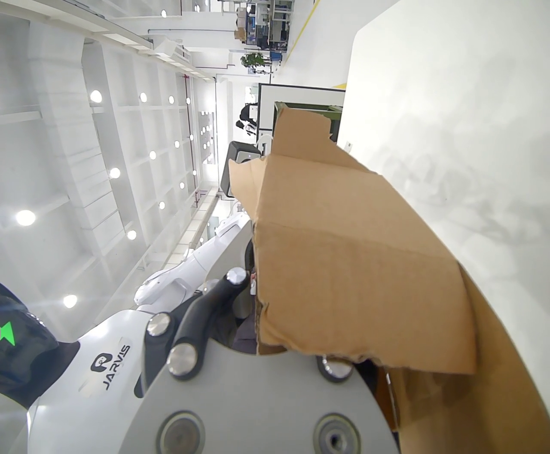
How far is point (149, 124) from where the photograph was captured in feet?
17.717

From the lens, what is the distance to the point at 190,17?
14.580ft

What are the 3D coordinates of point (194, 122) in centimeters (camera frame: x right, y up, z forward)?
(-245.6, 303.7, 680.8)

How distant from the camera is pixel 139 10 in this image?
4.078 m

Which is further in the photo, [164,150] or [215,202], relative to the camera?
[215,202]

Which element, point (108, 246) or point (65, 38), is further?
point (108, 246)

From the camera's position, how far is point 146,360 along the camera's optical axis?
6.0cm

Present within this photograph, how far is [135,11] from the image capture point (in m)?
3.998

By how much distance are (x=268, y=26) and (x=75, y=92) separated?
4.155 metres

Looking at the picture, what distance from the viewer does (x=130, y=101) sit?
184.18 inches

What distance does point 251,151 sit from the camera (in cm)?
23.9

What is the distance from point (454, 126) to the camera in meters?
0.245

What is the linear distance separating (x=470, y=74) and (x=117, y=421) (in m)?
0.670

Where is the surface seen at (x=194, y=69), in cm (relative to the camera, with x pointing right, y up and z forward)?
(-216.5, 427.1, 595.2)

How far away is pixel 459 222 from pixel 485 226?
0.109ft

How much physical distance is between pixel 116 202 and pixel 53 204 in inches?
54.32

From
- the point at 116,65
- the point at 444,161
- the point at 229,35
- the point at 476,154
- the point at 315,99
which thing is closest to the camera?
the point at 476,154

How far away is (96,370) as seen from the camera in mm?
300

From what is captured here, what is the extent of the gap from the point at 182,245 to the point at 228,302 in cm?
673.8

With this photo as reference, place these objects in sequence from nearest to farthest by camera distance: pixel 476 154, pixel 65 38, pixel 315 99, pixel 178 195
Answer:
pixel 476 154
pixel 315 99
pixel 65 38
pixel 178 195

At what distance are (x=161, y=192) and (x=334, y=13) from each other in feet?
18.815

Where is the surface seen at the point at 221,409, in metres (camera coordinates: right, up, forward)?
(-0.011, -0.048, 0.046)

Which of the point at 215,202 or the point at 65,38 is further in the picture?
the point at 215,202
